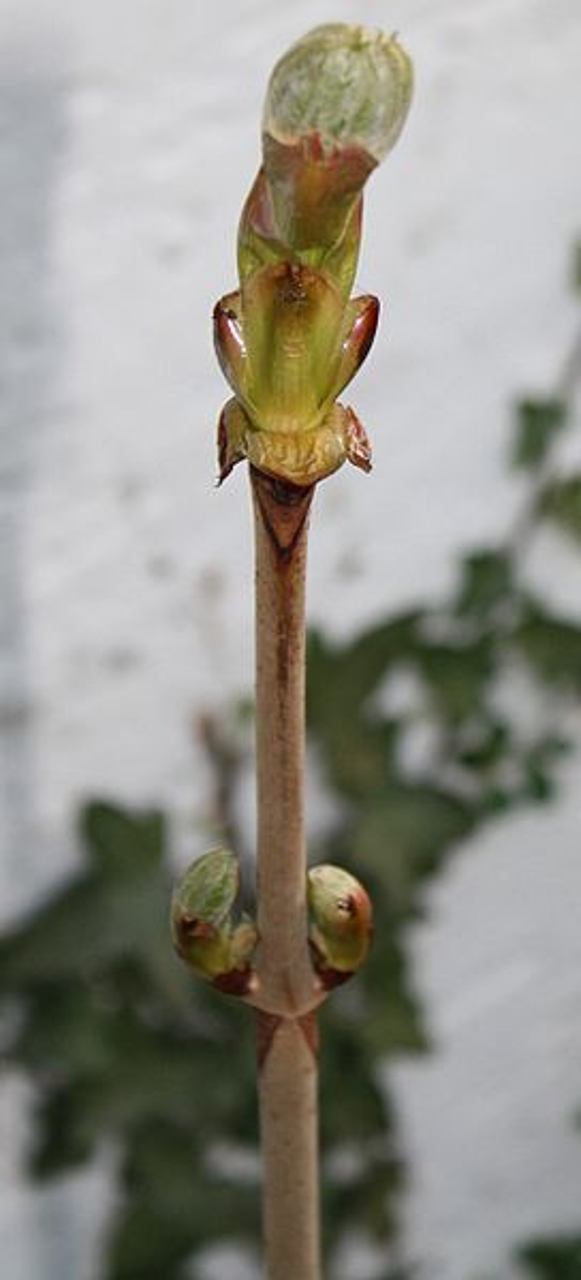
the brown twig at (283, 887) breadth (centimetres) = 0.5
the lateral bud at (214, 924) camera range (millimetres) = 391
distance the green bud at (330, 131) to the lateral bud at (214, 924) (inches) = 4.6
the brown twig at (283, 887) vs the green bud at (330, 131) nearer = green bud
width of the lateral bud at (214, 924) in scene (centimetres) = 0.9
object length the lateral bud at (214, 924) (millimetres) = 17
